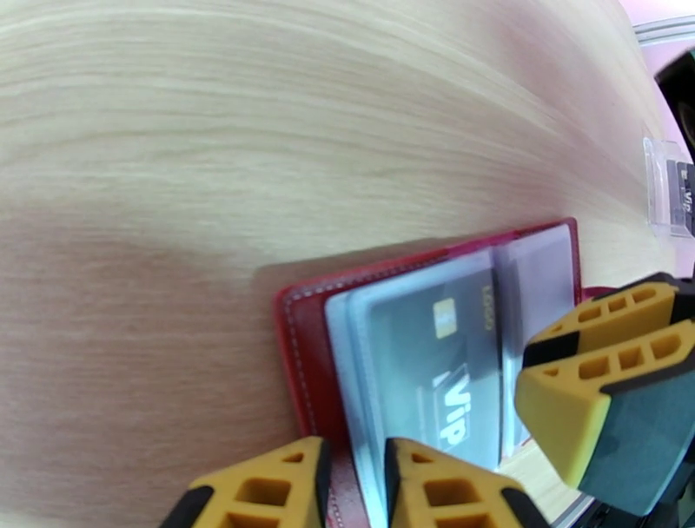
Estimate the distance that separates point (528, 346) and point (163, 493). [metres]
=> 0.128 metres
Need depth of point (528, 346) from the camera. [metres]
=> 0.117 metres
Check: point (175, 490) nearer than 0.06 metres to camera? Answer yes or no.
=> no
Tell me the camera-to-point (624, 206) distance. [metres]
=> 0.223 metres
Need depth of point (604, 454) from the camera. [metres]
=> 0.068 metres
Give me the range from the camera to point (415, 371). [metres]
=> 0.103 metres
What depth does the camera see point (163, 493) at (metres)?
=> 0.076 metres
